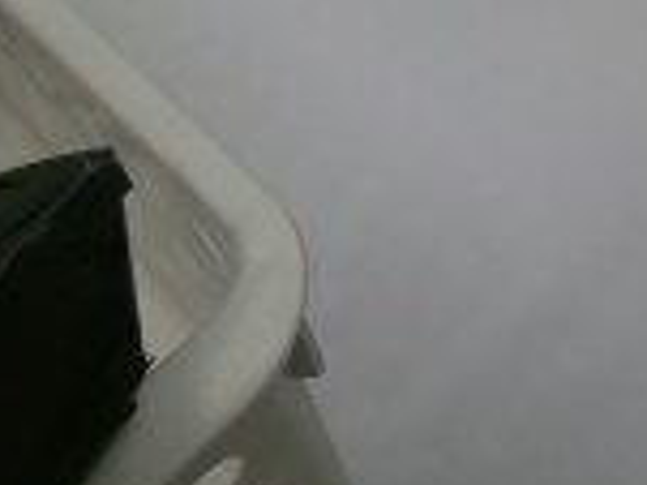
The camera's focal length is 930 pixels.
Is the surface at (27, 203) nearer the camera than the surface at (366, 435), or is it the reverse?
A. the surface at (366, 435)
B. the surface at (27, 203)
B
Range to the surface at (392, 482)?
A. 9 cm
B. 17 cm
B
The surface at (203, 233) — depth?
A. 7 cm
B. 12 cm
B
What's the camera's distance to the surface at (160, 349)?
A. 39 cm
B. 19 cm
B
